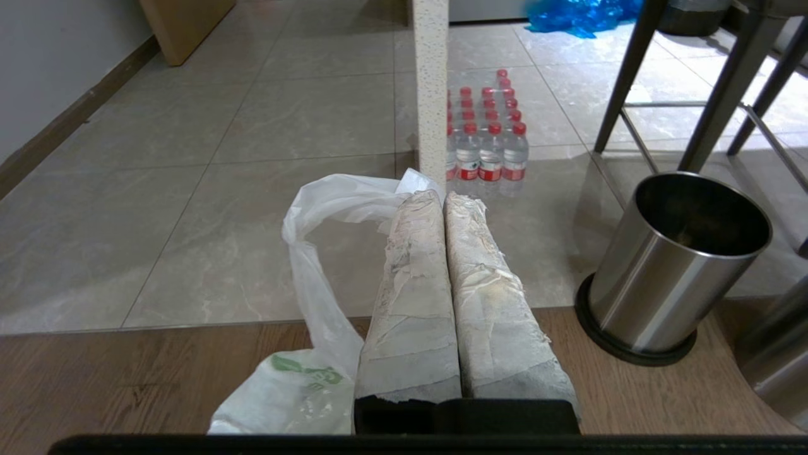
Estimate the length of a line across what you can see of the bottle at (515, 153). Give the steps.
True size: about 15.2 cm
Opposite edges: (514, 180), (518, 122)
Size in the image = sqrt((518 - 514)^2 + (180 - 122)^2) = 58 px
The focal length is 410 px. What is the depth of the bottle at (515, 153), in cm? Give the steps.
Distance = focal length * true size / size in the image = 410 * 15.2 / 58 = 107.4 cm
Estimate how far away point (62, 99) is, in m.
1.502
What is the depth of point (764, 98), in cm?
109.8
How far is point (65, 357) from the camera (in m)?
0.848
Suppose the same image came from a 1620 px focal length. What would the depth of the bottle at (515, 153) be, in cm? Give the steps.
Distance = focal length * true size / size in the image = 1620 * 15.2 / 58 = 424.6 cm
